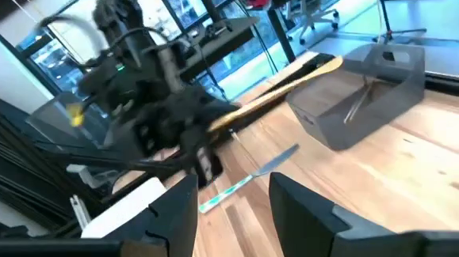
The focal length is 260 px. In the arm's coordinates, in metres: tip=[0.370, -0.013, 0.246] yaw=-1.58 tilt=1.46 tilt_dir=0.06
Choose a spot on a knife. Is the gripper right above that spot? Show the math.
Knife: at (281, 158)
Where the gripper would land: below the image
Error right in the image ≈ 0.005 m
Error up in the image ≈ 0.342 m
Image right, in the arm's axes = (cos(yaw), sin(yaw)) = (cos(-1.58), sin(-1.58)) = (-0.009, -1.000)
Image up, in the arm's axes = (-sin(yaw), cos(yaw)) = (1.000, -0.009)
Move = error right · image right + error up · image up = 0.005 · (-0.009, -1.000) + 0.342 · (1.000, -0.009) = (0.342, -0.008) m
Target = tip + move = (0.370, -0.013) + (0.342, -0.008) = (0.712, -0.021) m
Distance to move = √(0.342² + (-0.008)²) = 0.342 m
Lined up (within 0.02 m)? 0.342 ≥ 0.02, so no
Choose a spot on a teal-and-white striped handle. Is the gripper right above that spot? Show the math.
Teal-and-white striped handle: at (218, 198)
Where the gripper would land: below the image
Error right in the image ≈ -0.140 m
Error up in the image ≈ 0.311 m
Image right, in the arm's axes = (cos(yaw), sin(yaw)) = (cos(-1.58), sin(-1.58)) = (-0.009, -1.000)
Image up, in the arm's axes = (-sin(yaw), cos(yaw)) = (1.000, -0.009)
Move = error right · image right + error up · image up = -0.140 · (-0.009, -1.000) + 0.311 · (1.000, -0.009) = (0.312, 0.137) m
Target = tip + move = (0.370, -0.013) + (0.312, 0.137) = (0.682, 0.124) m
Distance to move = √(0.312² + 0.137²) = 0.341 m
Lined up (within 0.02 m)? 0.341 ≥ 0.02, so no
